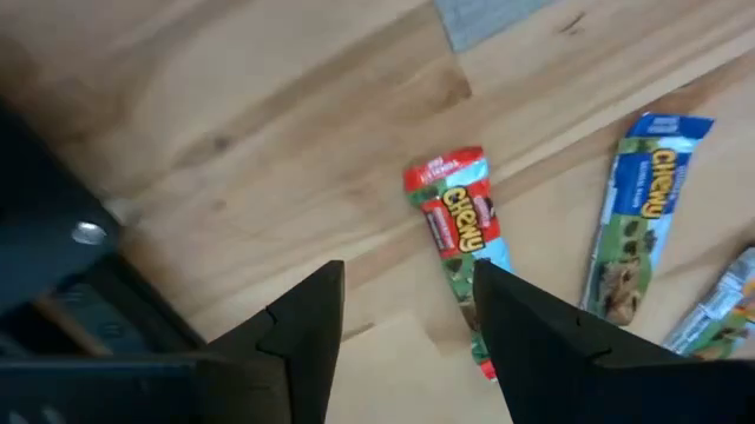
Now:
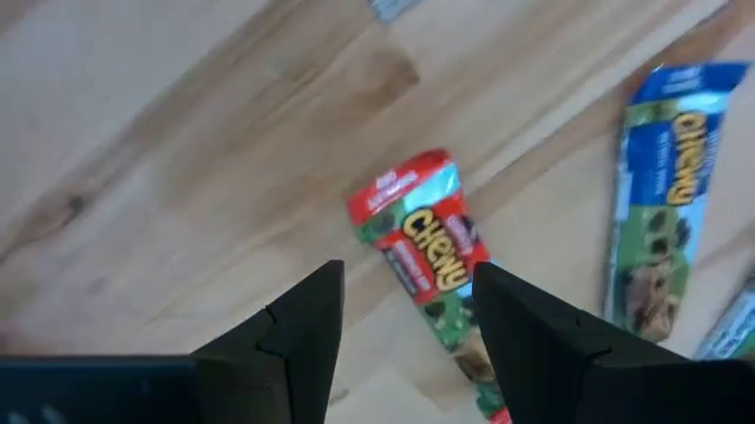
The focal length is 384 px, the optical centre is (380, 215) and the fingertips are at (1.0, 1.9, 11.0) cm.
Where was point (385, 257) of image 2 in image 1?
[425, 218]
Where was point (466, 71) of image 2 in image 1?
[506, 94]
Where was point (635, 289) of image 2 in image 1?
[607, 279]
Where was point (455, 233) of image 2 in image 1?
[479, 209]
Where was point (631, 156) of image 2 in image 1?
[618, 175]
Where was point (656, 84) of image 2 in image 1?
[644, 124]
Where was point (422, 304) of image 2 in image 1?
[446, 258]
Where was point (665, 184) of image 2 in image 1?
[641, 200]
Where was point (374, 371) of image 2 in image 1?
[396, 311]
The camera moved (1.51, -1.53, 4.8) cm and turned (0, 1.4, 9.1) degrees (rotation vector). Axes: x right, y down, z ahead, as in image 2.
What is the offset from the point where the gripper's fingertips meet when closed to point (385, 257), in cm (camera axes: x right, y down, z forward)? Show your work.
In image 1: (425, 218)
Lens distortion: small
Without the rotation = (425, 218) rotated by (0, -1.4, -9.1) degrees = (415, 212)
Disparity in y = 212 - 257 = -45 px
Pixels from centre = 212 - 215 = -3 px
Depth = (focal length * move down - pixels from centre * move ahead) / disparity = (384 * (-1.53) - (-3) * 4.8) / (-45) = (-587.52 - (-14.4)) / (-45) = -573.12 / (-45) = 12.7 cm
Right of the camera = (x - centre x) * depth / focal length = (385 - 380) * 12.7 / 384 = 0.2 cm
Down from the camera = (y - centre y) * depth / focal length = (257 - 215) * 12.7 / 384 = 1.4 cm
From the fingertips = (right, down, depth) - fingertips = (0.2, 1.4, 12.7) - (1.0, 1.9, 11.0) = (-0.8, -0.5, 1.7) cm
Between the fingers? no
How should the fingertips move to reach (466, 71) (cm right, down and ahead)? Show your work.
In image 1: (506, 94)
Lens distortion: small
Without the rotation = (506, 94) rotated by (0, -1.4, -9.1) degrees = (475, 77)
Disparity in x = 475 - 466 = 9 px, too small to triangulate
Depth by eye ~ 12.0 cm
Right of the camera = (x - centre x) * depth / focal length = (466 - 380) * 12.0 / 384 = 2.7 cm
Down from the camera = (y - centre y) * depth / focal length = (71 - 215) * 12.0 / 384 = -4.5 cm
From the fingertips = (right, down, depth) - fingertips = (2.7, -4.5, 12.0) - (1.0, 1.9, 11.0) = (1.7, -6.4, 1.0) cm
Between the fingers? no
